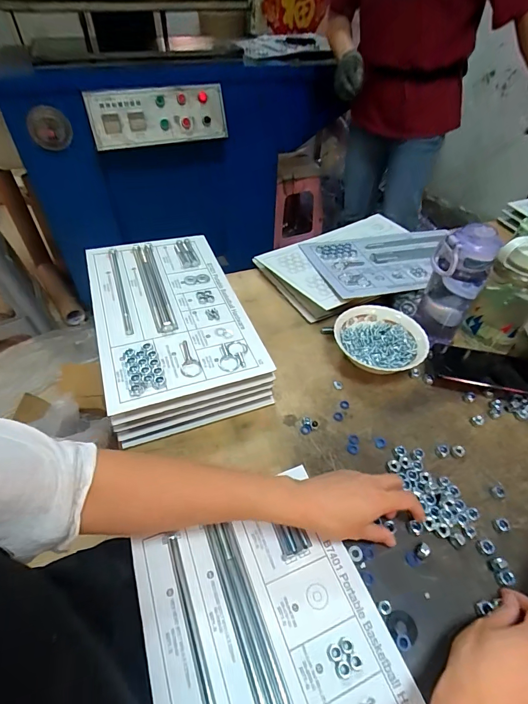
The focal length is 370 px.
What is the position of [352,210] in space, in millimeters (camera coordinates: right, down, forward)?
(408, -650, 1683)

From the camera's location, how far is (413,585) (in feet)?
1.322

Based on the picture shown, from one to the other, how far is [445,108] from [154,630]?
1.598 metres

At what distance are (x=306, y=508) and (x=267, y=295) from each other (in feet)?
1.497

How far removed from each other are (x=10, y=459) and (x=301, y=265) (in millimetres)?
608

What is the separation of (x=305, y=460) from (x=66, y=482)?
297mm

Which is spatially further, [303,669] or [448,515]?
[448,515]

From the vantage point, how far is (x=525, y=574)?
417 millimetres

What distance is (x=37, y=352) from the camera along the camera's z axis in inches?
61.68

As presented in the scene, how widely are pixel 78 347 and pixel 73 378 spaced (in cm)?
47.5

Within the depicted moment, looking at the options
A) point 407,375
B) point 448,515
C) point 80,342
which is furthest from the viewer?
point 80,342

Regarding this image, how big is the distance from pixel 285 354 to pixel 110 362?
280 mm

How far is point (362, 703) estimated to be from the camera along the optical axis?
336 mm

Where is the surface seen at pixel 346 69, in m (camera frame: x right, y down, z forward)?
(0.255, -0.868, 1.121)

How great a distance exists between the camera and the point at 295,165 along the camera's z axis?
1.927m

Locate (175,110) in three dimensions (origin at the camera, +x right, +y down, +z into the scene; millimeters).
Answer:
(-316, -866, 1306)

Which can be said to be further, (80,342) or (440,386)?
(80,342)

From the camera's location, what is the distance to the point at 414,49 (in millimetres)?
1118

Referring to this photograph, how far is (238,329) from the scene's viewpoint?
570 millimetres

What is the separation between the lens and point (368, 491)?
39.7 cm

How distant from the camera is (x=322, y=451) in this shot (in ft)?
1.684

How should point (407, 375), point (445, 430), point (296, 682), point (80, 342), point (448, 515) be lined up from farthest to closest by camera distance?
1. point (80, 342)
2. point (407, 375)
3. point (445, 430)
4. point (448, 515)
5. point (296, 682)

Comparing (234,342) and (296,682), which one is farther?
(234,342)
